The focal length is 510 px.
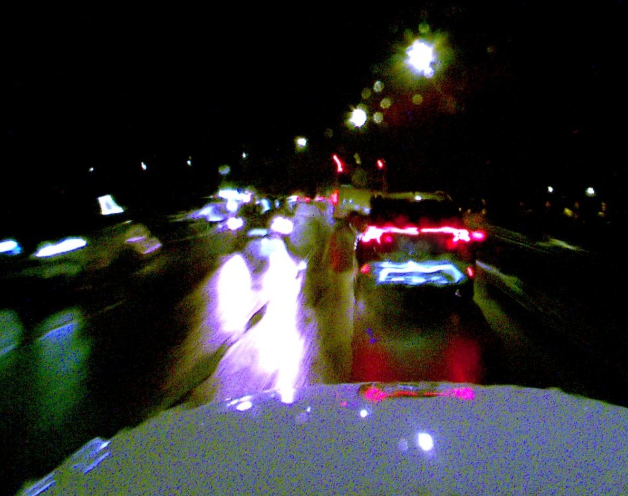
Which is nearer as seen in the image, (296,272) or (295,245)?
(296,272)

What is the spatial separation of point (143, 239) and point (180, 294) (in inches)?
130

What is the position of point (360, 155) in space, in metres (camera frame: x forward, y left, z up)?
(22.40, -2.05, 4.02)

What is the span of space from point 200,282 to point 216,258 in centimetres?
317

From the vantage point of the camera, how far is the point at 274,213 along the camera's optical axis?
15636 mm

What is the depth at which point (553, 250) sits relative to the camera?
7.76 meters

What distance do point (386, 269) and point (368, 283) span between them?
283mm

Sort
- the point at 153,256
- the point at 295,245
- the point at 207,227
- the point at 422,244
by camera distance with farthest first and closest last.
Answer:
the point at 207,227 → the point at 295,245 → the point at 153,256 → the point at 422,244

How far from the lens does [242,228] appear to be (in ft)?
51.6

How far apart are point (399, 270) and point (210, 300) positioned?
2857 mm

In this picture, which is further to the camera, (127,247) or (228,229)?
(228,229)

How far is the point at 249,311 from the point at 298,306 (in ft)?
2.03

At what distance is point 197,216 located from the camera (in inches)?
1002

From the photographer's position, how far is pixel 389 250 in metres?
6.34

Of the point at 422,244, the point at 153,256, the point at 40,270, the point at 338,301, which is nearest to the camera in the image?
the point at 422,244

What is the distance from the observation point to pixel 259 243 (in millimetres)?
15634

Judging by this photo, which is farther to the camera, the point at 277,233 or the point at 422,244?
the point at 277,233

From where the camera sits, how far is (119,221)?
9.90 meters

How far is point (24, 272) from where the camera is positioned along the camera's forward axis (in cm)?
911

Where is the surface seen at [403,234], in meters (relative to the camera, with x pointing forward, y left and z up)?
(6.36, -1.12, 0.15)

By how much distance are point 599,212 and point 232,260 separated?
906 centimetres

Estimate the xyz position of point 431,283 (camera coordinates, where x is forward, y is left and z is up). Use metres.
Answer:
(6.34, -1.47, -0.45)

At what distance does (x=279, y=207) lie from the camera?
1774 cm
